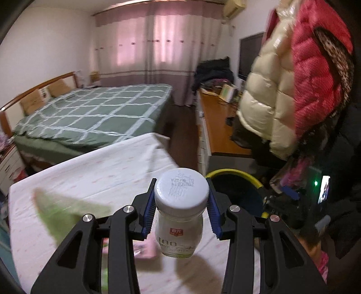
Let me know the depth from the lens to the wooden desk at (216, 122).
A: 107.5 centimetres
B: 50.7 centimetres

A

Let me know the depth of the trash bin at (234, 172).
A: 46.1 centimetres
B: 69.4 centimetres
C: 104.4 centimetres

A

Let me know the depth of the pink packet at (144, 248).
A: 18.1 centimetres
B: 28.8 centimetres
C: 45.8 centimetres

A

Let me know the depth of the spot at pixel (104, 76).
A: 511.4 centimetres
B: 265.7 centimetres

B

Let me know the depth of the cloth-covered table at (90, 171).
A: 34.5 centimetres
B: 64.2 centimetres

A

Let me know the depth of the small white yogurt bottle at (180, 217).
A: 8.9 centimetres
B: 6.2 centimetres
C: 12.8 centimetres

A

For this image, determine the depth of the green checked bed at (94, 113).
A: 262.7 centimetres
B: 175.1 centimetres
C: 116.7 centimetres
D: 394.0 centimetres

C

